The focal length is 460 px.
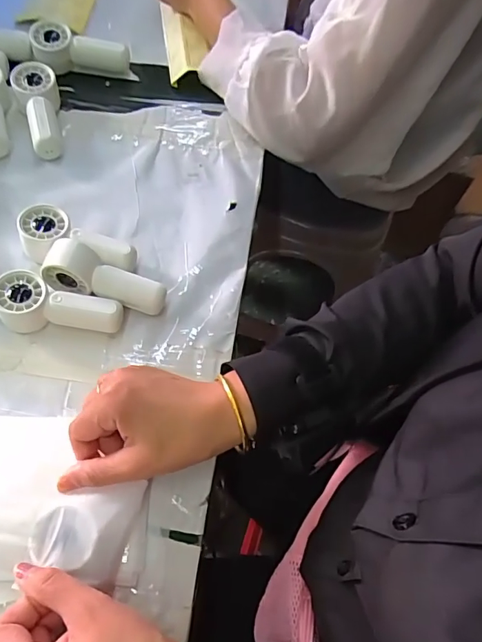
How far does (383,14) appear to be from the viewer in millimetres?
471

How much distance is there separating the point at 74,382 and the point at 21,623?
0.189 m

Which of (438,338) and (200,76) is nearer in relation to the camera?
(438,338)

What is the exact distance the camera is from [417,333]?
1.144 ft

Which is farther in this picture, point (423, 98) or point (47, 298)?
point (423, 98)

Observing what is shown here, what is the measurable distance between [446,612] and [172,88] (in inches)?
23.19

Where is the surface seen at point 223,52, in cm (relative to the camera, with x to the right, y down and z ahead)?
(-2.4, -29.2, 54.9)

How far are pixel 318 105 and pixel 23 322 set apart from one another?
1.192 feet

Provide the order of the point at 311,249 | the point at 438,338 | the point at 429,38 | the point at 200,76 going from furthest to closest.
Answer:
the point at 311,249
the point at 200,76
the point at 429,38
the point at 438,338

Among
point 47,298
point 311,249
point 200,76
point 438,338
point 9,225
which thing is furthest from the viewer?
point 311,249

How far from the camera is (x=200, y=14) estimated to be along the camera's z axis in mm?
597

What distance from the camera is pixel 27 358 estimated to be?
0.386 meters

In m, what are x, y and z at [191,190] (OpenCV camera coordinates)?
(-0.056, -0.138, 0.512)

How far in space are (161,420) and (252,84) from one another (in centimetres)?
38.8

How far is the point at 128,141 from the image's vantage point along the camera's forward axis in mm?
530

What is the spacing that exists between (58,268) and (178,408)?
17.7 cm

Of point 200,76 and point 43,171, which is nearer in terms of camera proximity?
point 43,171

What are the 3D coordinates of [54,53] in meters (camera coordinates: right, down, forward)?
(-0.216, -0.303, 0.548)

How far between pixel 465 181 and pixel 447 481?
3.751 ft

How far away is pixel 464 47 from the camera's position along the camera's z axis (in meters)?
0.552

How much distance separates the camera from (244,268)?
0.467m

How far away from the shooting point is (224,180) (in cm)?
51.7

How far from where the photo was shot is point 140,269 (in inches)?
17.51
